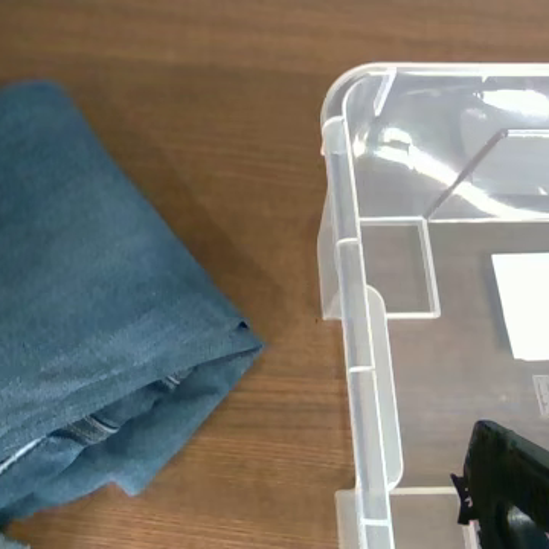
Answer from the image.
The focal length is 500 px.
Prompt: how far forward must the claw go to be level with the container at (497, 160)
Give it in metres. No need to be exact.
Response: Approximately 0.21 metres

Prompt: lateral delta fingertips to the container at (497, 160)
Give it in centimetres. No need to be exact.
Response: Right: 15 centimetres

